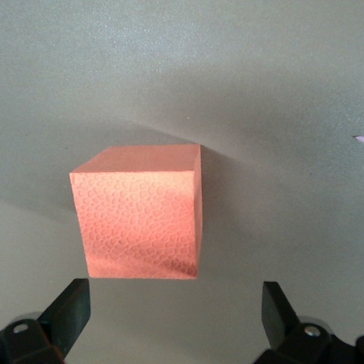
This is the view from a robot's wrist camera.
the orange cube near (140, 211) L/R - Left.
